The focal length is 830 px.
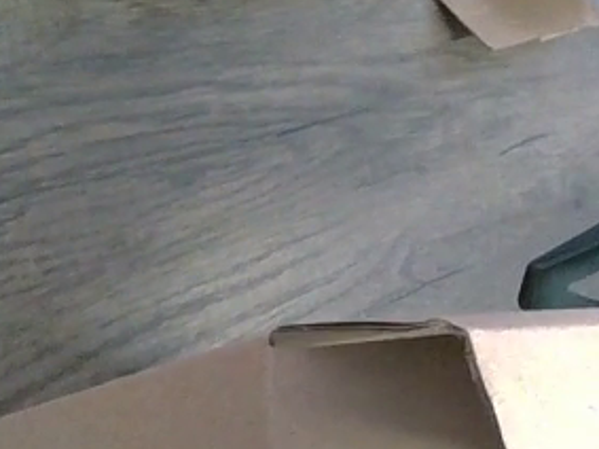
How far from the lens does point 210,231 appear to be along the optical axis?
1.246 feet

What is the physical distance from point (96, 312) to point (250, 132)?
0.125 meters

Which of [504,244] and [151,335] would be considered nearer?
[151,335]

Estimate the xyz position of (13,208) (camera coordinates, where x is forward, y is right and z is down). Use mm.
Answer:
(324, -108, -6)

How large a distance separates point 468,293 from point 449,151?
0.297ft

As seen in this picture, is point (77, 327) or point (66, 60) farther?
point (66, 60)

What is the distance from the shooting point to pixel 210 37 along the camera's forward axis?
16.22 inches

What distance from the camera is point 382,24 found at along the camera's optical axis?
50.2cm

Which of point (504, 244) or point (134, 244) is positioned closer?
point (134, 244)

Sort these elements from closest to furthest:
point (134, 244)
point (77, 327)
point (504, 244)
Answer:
point (77, 327)
point (134, 244)
point (504, 244)

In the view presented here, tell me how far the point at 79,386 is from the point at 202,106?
14.5 centimetres

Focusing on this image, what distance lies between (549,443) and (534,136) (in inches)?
19.24

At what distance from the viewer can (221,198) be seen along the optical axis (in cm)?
38.9

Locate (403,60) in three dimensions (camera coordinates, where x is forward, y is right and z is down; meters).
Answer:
(0.507, 0.064, -0.100)

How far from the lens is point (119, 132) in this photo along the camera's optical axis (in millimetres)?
363

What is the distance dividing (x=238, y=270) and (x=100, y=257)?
0.067m

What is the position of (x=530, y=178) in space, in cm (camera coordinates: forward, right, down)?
(56.5, 16.0, -3.1)

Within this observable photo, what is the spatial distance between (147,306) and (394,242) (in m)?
0.160

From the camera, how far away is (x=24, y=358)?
0.310 meters

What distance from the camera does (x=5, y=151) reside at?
329 millimetres

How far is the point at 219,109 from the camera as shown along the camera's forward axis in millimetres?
404

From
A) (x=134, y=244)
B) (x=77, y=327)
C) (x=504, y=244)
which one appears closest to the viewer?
(x=77, y=327)

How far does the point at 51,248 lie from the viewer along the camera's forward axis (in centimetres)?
32.9
